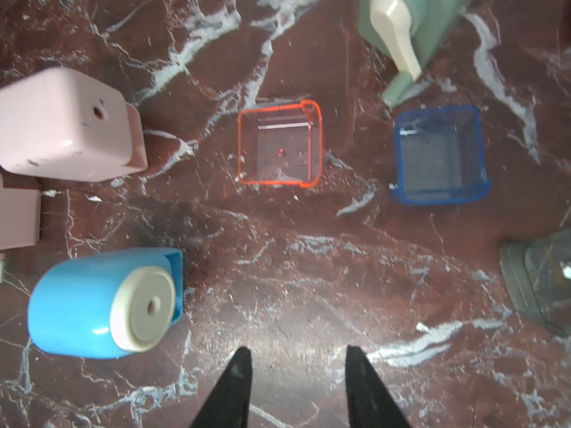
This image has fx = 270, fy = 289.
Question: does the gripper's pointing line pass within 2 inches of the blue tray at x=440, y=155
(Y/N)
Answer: N

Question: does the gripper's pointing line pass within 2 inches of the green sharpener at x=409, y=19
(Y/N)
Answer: N

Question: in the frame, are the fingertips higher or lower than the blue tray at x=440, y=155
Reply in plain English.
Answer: In the frame, the fingertips appear lower than the blue tray at x=440, y=155.

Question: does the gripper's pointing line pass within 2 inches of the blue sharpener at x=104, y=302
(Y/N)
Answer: N

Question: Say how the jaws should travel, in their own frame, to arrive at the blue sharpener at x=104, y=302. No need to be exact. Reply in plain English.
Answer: Using the gripper's own axes, the move from the fingertips to the blue sharpener at x=104, y=302 is 4 inches to the left, 1 inch down and 2 inches forward.

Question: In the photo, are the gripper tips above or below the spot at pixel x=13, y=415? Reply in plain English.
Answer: The gripper tips appear above the spot at pixel x=13, y=415 in the photo.

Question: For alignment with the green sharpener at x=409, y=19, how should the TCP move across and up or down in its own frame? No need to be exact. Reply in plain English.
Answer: In the gripper's frame, pointing the fingers straight at the green sharpener at x=409, y=19 calls for a shift of 2 inches to the right and 4 inches up.

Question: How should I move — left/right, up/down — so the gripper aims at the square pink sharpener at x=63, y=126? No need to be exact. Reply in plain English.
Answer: To center the square pink sharpener at x=63, y=126 on the tool axis, the gripper moves 6 inches to the left and 2 inches up.

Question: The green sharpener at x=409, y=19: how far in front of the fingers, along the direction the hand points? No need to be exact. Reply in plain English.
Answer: The remaining forward travel before the fingers are even with the green sharpener at x=409, y=19 is 4 inches.

